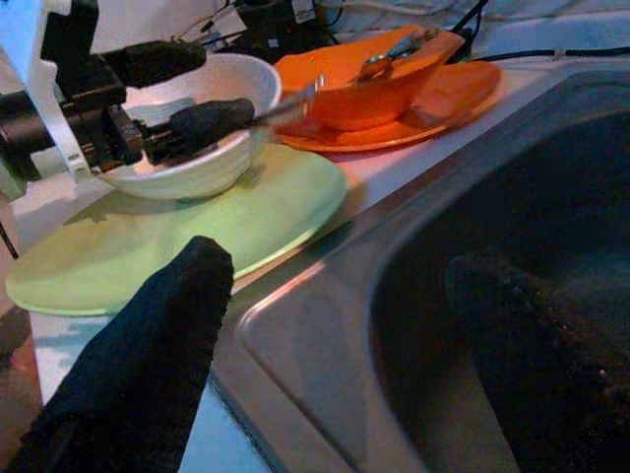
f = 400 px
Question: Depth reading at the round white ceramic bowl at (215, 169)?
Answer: 252 millimetres

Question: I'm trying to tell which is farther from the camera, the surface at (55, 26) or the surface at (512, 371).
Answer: The surface at (55, 26)

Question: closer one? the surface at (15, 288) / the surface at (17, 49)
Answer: The surface at (17, 49)

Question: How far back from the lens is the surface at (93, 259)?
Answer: 256 millimetres

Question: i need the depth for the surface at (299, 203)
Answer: 255 millimetres

